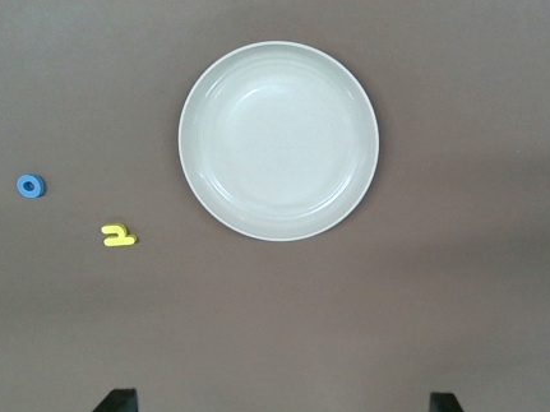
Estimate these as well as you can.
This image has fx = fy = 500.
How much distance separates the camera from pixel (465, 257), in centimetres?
53.1 cm.
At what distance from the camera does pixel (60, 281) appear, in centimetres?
58.0 cm.
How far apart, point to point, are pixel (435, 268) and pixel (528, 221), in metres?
0.113 m.
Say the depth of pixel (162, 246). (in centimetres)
55.9 cm.
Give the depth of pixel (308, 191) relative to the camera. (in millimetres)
523 mm.
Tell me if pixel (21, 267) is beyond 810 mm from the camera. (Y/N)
N.
